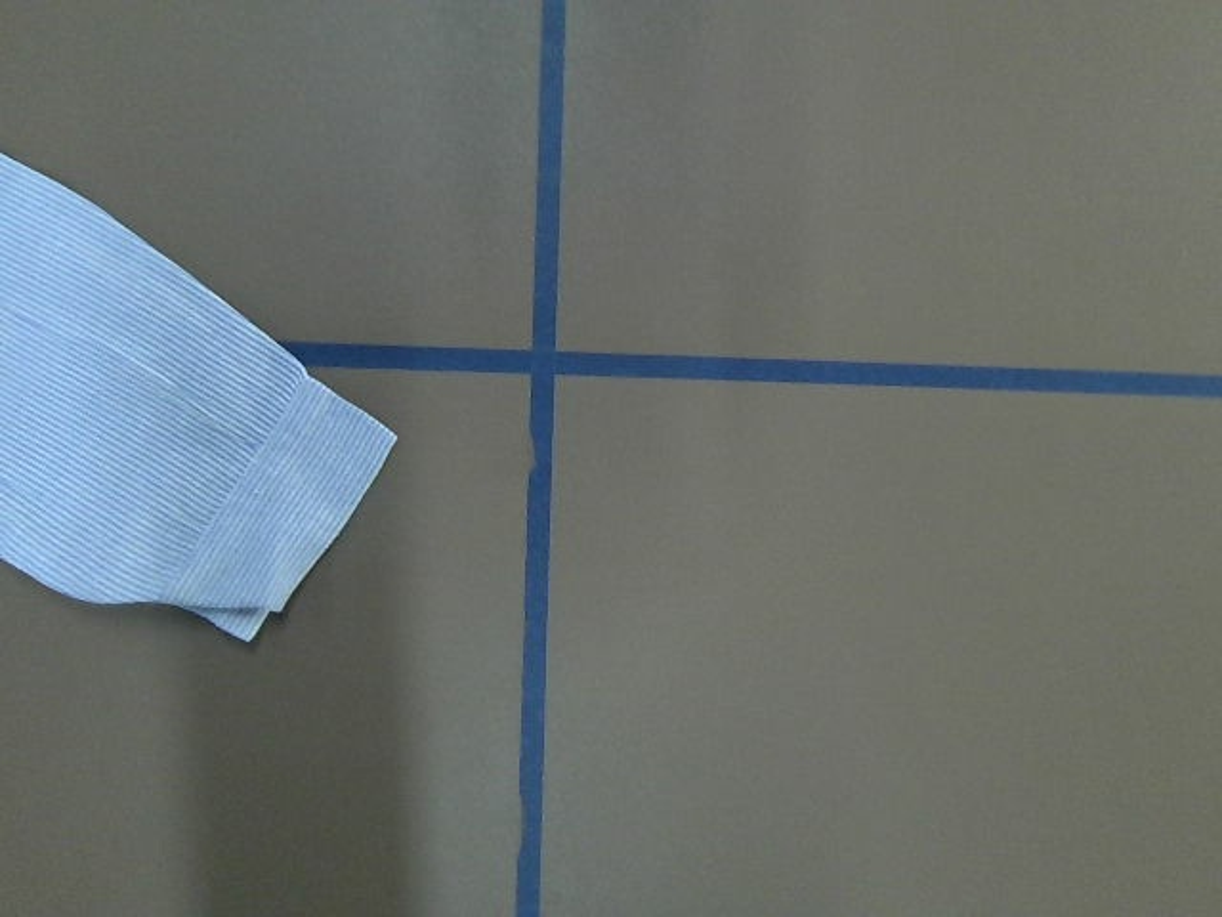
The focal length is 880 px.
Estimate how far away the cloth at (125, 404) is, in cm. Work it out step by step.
Real size ~ 13.2 cm
Edges: (10, 561), (209, 290)
Apparent size = sqrt((209 - 10)**2 + (561 - 290)**2) = 336 px
Distance from the camera = focal length * real size / apparent size = 880 * 13.2 / 336 = 34.6 cm
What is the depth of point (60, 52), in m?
0.35
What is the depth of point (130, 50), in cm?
35.6
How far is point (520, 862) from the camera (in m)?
0.37
